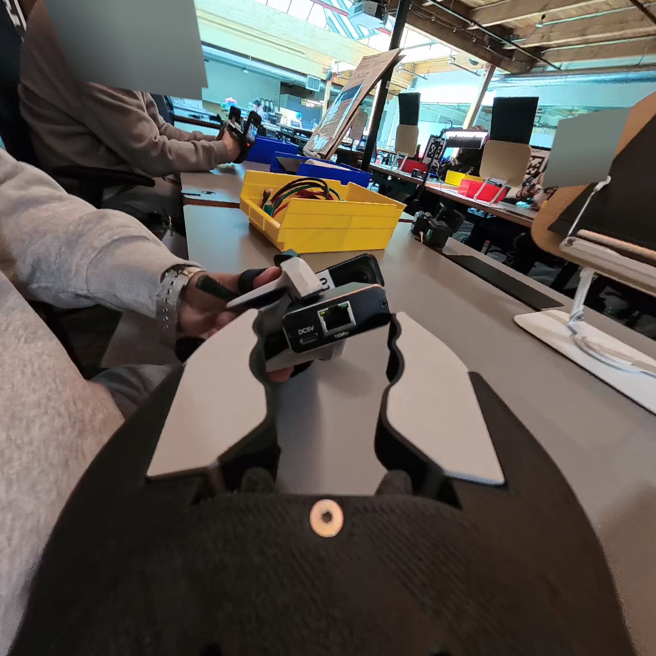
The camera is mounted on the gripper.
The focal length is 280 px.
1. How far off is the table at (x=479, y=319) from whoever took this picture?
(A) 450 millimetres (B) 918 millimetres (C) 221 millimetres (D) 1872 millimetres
A
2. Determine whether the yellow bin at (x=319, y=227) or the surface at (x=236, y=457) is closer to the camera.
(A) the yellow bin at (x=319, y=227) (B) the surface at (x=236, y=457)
B
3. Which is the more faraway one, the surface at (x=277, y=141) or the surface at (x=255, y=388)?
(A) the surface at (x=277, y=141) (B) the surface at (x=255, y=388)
A
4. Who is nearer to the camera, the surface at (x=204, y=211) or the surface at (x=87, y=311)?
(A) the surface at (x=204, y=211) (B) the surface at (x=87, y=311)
A
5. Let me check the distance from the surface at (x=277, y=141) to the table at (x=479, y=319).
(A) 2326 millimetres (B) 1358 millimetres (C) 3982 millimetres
B
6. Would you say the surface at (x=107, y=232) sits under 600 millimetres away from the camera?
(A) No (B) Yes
B
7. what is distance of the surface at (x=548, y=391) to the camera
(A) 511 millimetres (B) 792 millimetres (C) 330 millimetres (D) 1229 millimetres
C
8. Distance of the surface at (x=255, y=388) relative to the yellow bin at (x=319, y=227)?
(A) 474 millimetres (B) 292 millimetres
A
